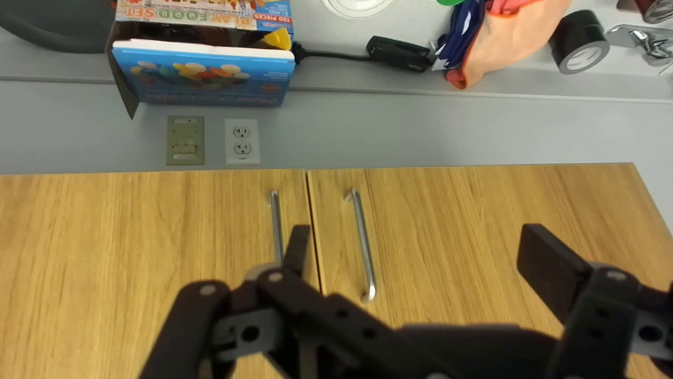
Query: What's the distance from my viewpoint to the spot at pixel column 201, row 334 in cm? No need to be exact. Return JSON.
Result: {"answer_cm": 9}
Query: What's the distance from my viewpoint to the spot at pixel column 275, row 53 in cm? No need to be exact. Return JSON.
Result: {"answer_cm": 65}
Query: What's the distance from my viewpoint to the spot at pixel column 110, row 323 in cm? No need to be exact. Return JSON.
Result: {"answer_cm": 30}
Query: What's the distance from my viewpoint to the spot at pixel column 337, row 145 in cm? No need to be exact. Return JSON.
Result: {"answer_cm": 86}
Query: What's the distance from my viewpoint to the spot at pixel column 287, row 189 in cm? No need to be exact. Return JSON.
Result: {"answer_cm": 38}
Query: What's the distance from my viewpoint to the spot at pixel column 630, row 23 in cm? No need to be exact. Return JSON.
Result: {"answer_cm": 98}
